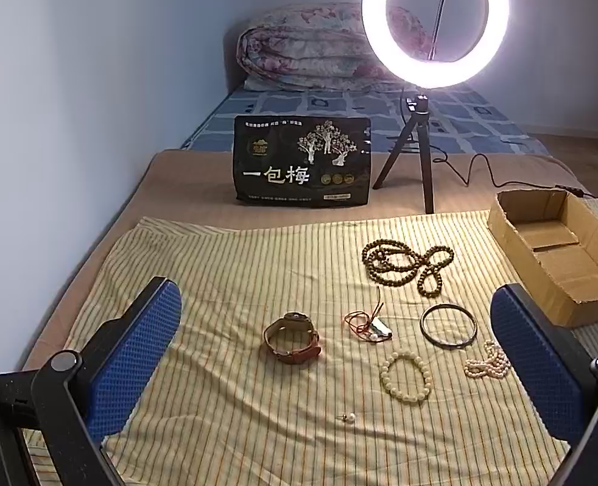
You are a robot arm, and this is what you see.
What distance separates the spot at column 320, row 190 from the camera?
63.9 cm
What distance separates the spot at column 153, row 306 from the camera?
10.1 cm
What distance separates the spot at column 45, row 172 from the camera?
43.3 cm
What distance separates the spot at column 292, row 288 from the camera?
49.3 cm
